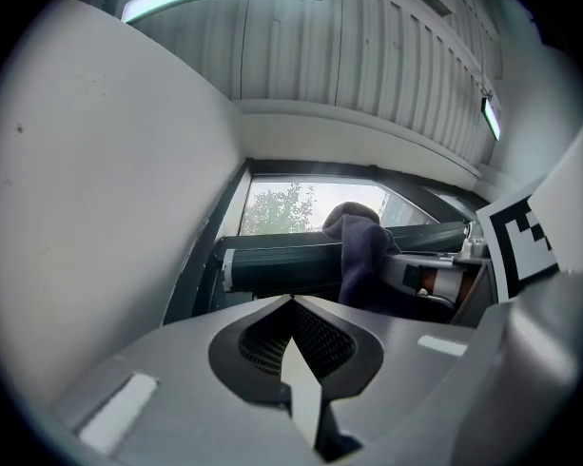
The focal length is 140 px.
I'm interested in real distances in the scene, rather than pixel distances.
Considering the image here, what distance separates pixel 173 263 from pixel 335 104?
1.41 m

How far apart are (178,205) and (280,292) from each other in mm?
178

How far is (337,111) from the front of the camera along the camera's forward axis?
2.702 feet

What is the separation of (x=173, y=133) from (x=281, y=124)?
825 millimetres

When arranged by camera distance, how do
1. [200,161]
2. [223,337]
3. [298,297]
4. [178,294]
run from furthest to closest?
[200,161] → [178,294] → [298,297] → [223,337]

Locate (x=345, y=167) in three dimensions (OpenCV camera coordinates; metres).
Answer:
(0.398, -0.477, 0.963)

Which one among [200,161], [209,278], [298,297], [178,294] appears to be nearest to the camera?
[298,297]

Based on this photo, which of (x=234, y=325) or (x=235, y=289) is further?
(x=235, y=289)

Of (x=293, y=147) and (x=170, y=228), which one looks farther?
(x=293, y=147)

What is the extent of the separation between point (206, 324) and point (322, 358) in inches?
2.79

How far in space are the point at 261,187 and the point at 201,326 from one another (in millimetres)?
845

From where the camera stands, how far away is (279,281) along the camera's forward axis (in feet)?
0.54

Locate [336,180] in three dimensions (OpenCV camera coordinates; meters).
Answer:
(0.314, -0.370, 0.951)

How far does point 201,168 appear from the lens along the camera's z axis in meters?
0.24

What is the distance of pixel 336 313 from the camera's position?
7.9 cm

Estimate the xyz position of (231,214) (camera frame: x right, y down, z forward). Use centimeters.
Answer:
(-14.1, -4.3, 32.1)

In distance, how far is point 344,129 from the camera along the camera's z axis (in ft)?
2.71

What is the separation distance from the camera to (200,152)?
22.5cm

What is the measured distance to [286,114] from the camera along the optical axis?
2.468ft

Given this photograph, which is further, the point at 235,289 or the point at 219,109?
the point at 219,109

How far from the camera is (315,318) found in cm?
8.0

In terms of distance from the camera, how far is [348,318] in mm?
72

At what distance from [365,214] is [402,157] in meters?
1.39
